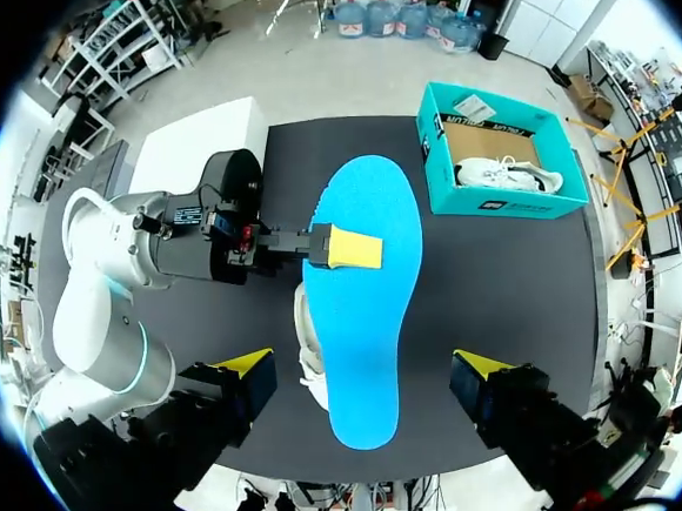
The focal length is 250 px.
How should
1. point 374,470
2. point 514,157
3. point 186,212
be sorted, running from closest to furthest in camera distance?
point 186,212
point 374,470
point 514,157

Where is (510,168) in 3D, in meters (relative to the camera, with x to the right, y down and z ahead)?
(0.393, -0.212, 0.456)

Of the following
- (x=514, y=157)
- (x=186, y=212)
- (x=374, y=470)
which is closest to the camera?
(x=186, y=212)

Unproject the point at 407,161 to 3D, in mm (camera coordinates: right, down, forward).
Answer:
(161, -236, 569)

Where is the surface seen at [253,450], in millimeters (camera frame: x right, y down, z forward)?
(-250, 511, 476)

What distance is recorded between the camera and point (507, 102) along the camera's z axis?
0.44 meters

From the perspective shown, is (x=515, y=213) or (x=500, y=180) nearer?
(x=500, y=180)

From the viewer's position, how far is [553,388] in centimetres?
43.0

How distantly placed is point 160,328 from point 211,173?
2.070 feet

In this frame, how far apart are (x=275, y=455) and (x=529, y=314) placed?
75.4cm

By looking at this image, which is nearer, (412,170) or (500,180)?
(500,180)

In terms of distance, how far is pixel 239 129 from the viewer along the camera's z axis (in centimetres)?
46.0

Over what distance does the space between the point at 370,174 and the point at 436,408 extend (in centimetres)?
53.7

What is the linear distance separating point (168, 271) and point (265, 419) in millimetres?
512

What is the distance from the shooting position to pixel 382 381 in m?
0.17

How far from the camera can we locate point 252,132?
49.7cm

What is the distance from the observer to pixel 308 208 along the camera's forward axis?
566mm

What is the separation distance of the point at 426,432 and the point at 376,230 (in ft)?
1.79

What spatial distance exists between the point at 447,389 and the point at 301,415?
346mm

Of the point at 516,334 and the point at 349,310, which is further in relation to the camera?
the point at 516,334

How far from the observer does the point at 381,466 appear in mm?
444

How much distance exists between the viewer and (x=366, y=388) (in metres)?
0.17

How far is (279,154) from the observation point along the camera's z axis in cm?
59.8
